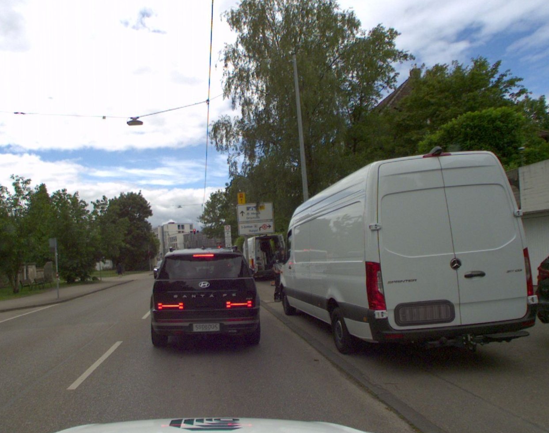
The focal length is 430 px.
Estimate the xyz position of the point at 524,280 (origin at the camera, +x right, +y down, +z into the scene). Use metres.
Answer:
(2.87, 0.78, 5.62)

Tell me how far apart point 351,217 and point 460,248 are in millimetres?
1310

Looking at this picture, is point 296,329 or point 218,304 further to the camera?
point 296,329

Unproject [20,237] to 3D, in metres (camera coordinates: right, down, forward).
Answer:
(-13.79, 1.08, 21.20)

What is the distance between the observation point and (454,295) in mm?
5412

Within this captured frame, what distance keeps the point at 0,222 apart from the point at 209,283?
19.1 m

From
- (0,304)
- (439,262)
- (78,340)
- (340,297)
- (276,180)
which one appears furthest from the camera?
(276,180)

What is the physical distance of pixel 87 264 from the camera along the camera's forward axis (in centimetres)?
3191

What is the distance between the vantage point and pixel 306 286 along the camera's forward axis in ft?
27.7

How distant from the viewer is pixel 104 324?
9.56m

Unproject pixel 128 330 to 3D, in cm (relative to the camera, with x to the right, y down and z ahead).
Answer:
(-314, 242, 861)

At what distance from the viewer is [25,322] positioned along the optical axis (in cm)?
1100

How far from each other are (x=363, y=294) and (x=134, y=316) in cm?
740

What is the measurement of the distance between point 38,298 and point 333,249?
18594 millimetres

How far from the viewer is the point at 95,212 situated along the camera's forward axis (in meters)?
32.1

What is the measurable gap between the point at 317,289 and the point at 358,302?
1987mm

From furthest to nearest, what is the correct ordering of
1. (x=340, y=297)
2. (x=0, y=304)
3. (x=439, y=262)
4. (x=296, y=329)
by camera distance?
(x=0, y=304), (x=296, y=329), (x=340, y=297), (x=439, y=262)

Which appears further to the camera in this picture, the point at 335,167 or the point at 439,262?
the point at 335,167

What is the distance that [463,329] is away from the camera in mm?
5344

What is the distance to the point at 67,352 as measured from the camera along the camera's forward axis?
6.50m

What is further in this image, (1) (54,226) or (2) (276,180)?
(1) (54,226)

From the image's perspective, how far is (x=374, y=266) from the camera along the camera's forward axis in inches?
213

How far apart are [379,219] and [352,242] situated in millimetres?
583
